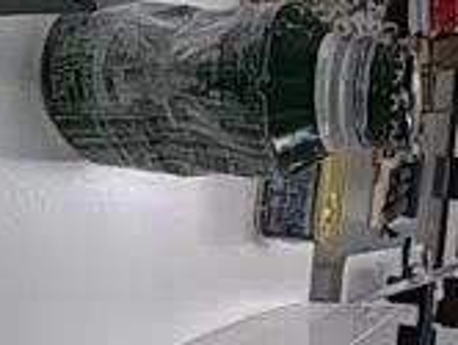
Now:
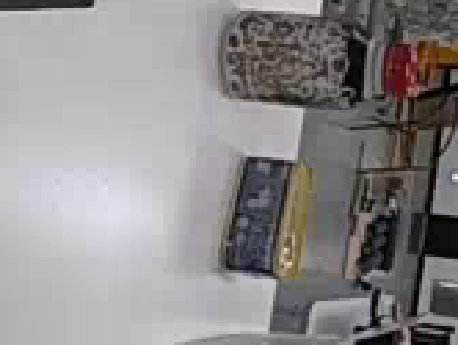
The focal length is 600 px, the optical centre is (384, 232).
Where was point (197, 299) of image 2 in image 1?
[233, 271]
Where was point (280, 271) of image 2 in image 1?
[320, 236]
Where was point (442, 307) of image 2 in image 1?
out of view
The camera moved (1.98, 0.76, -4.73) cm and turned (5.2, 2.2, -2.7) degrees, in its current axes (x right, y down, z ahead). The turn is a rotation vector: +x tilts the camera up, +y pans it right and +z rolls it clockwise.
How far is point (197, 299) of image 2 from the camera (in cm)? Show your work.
Same point in image 1: (233, 271)
Lens distortion: small
Without the rotation = (233, 271) rotated by (-5.2, -2.2, 2.7) degrees = (204, 319)
Parallax in y = 319 - 299 = 20 px
Pixels from centre = 319 - 232 = 87 px
Depth = (focal length * move down - pixels from centre * move ahead) / parallax = (600 * 0.76 - 87 * (-4.73)) / 20 = (456 - (-411.51)) / 20 = 867.51 / 20 = 43.4 cm
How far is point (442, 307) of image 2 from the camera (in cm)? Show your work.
Same point in image 1: out of view, so can't triangulate
Depth: about 1056.4 cm
